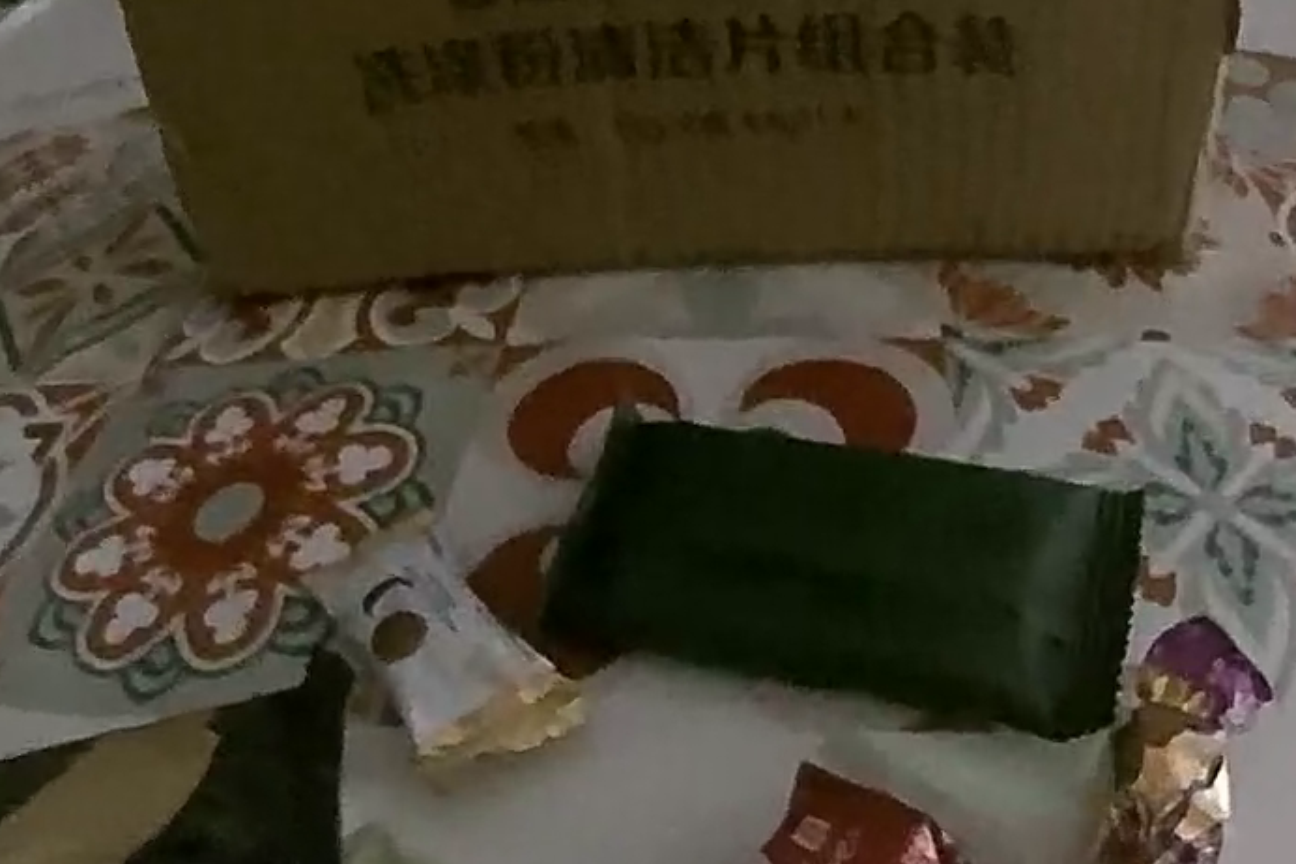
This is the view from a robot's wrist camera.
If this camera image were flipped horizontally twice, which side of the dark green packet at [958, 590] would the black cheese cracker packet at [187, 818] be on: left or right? left
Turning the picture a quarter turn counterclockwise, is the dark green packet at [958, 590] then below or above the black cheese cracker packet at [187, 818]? above
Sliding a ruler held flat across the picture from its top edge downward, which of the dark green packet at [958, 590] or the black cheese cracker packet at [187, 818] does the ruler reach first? the dark green packet
